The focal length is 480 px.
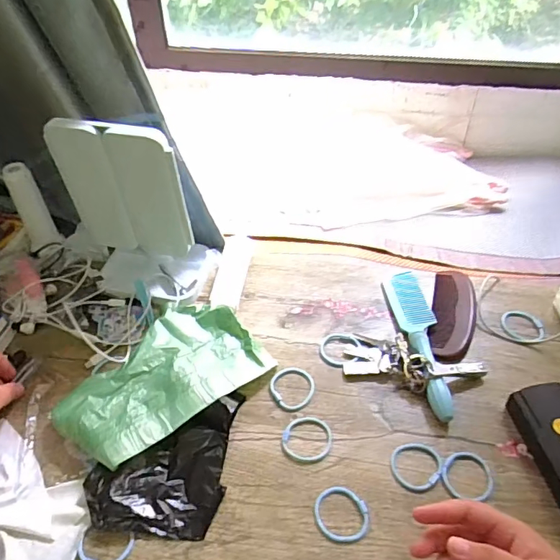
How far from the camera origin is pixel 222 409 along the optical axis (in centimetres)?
48.2

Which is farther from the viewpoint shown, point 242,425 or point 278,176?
point 278,176

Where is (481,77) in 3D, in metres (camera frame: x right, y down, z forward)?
(0.478, -0.481, 1.142)

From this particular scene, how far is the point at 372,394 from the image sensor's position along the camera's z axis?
52.8 centimetres

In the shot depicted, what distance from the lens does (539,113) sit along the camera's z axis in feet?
3.87

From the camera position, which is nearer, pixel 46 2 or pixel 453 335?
pixel 46 2

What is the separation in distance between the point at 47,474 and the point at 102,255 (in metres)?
0.30

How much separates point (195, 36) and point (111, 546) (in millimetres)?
2677

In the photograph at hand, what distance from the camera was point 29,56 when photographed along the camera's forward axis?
538mm

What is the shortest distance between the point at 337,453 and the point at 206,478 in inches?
5.11

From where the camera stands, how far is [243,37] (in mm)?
2585

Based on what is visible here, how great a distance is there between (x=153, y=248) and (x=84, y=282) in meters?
0.11

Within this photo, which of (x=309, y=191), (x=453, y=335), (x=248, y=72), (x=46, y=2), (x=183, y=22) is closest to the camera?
(x=46, y=2)

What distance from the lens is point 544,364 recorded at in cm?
54.9

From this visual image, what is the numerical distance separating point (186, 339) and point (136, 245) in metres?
0.15

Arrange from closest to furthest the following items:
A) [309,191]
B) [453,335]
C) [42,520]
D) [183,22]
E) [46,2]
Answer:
[42,520]
[46,2]
[453,335]
[309,191]
[183,22]

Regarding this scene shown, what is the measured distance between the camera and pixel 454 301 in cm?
60.8

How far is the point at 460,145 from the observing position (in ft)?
4.07

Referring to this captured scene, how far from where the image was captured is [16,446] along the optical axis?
48.6 centimetres

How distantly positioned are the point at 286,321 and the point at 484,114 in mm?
910

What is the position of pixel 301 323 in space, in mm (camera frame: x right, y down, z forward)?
(27, 54, 600)

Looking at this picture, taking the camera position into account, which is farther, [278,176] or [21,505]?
[278,176]

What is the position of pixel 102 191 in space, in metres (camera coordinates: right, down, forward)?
(-0.203, -0.101, 0.549)
